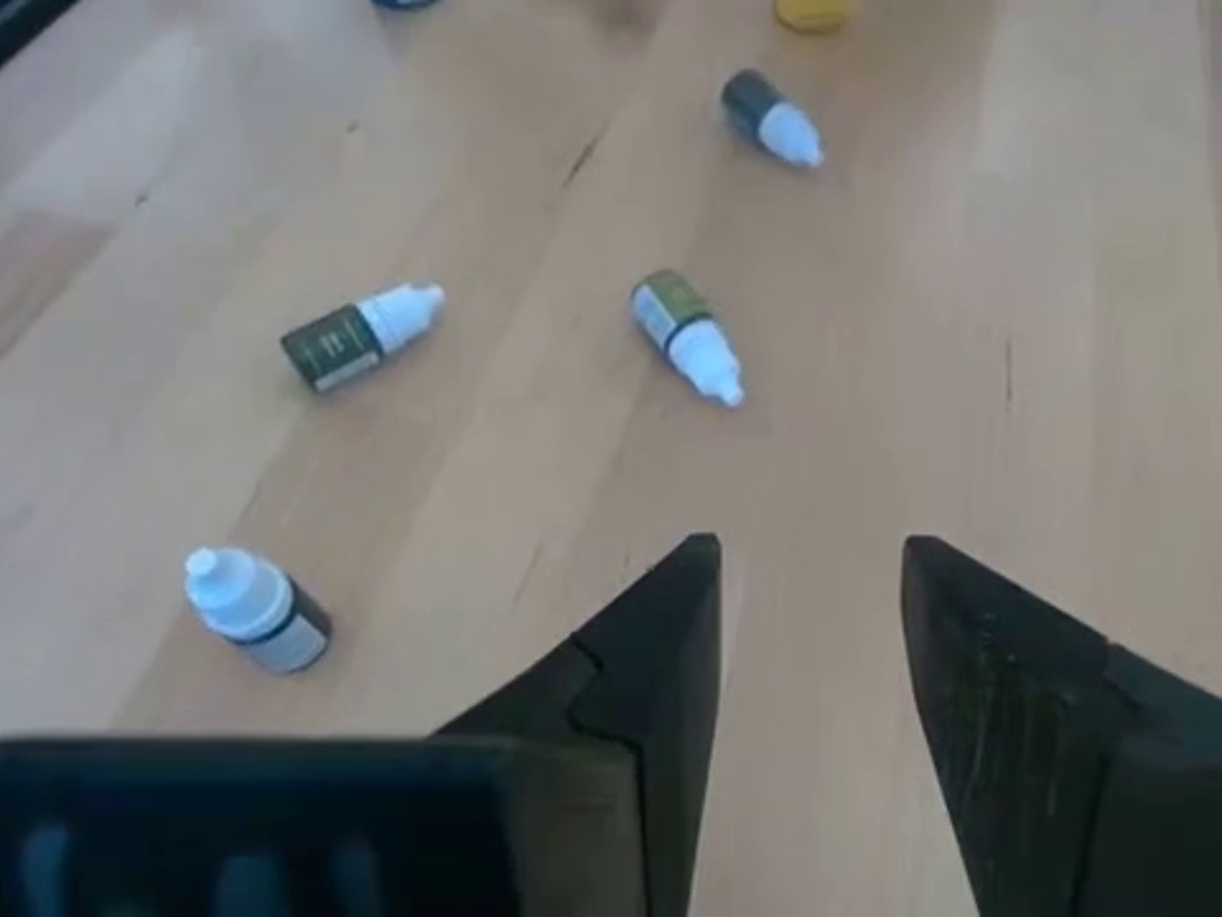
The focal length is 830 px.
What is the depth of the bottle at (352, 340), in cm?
23.9
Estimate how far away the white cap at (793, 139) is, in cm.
30.4
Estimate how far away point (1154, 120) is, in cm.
33.4
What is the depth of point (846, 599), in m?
0.221
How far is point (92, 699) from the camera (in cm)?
19.7
